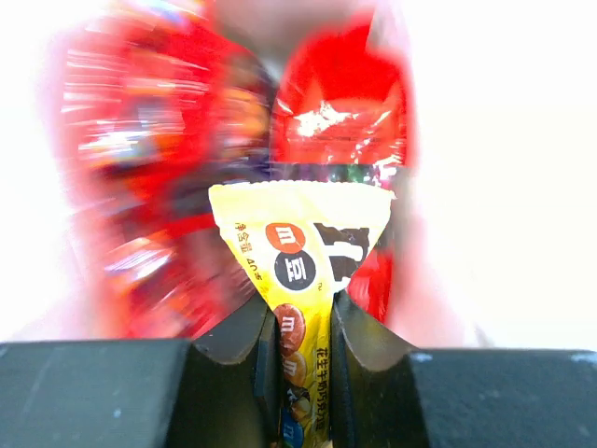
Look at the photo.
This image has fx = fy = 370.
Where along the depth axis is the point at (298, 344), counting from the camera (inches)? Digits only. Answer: 3.7
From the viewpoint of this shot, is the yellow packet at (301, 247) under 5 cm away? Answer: No
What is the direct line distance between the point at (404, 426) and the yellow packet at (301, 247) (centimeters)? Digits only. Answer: 7.0
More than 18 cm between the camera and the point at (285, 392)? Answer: No
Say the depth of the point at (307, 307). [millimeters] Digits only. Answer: 97
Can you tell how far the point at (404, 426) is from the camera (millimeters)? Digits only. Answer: 34
